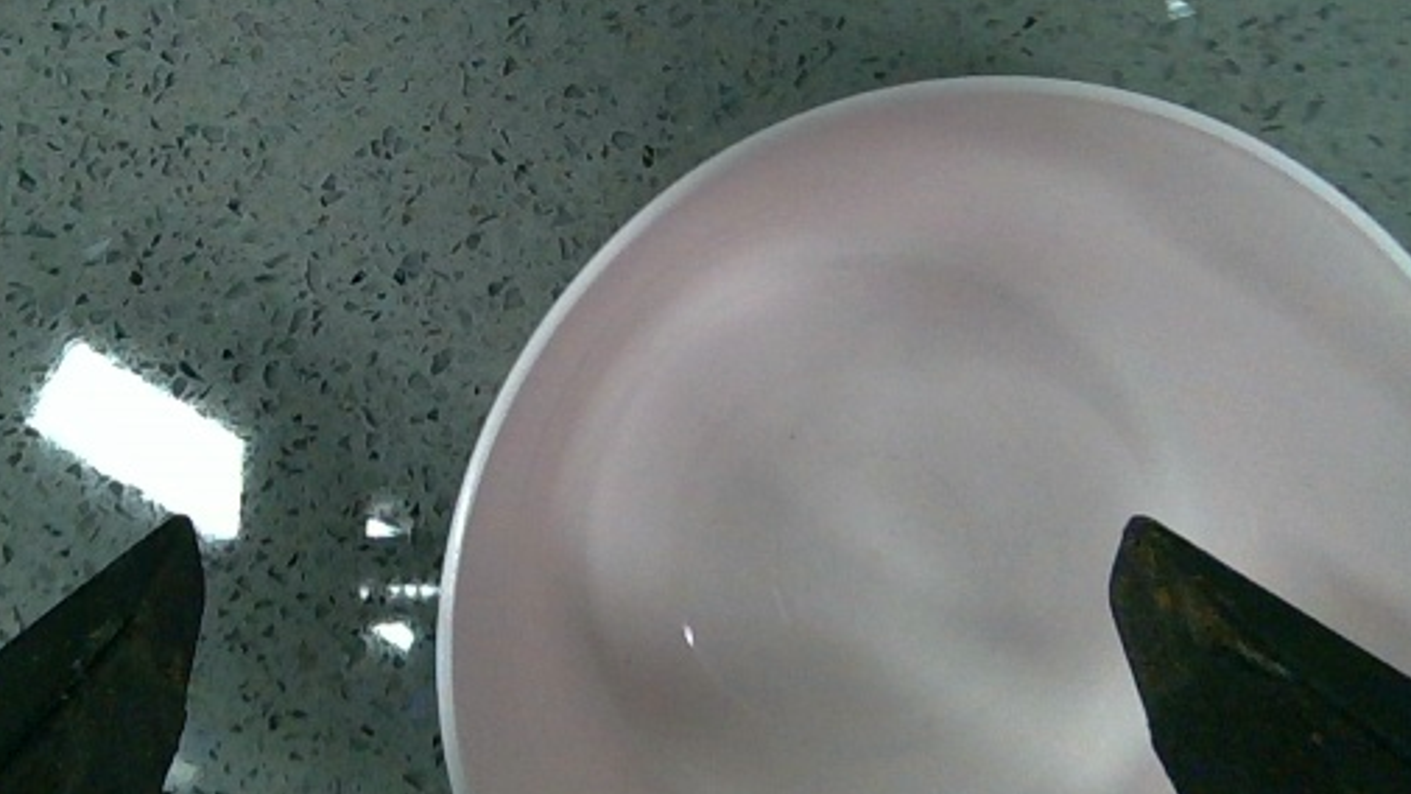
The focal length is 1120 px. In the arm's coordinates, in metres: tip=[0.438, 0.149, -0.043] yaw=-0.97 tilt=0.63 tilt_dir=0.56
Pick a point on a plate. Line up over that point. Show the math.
Plate: pixel (786, 689)
Where the gripper would land: (586, 500)
Gap right in the image ~ 0.029 m
Gap up in the image ~ -0.026 m
Image right, in the arm's axes = (cos(yaw), sin(yaw)) = (cos(-0.97), sin(-0.97)) = (0.565, -0.825)
Image up, in the arm's axes = (-sin(yaw), cos(yaw)) = (0.825, 0.565)
Move = gap right * image right + gap up * image up = 0.029 * (0.565, -0.825) + (-0.026) * (0.825, 0.565) = (-0.005, -0.039) m
New position = tip + move = (0.438, 0.149) + (-0.005, -0.039) = (0.433, 0.110) m
Length of the move = sqrt((-0.005)**2 + (-0.039)**2) = 0.039 m
Lined up before the move (within 0.02 m)? 0.039 >= 0.02, so no
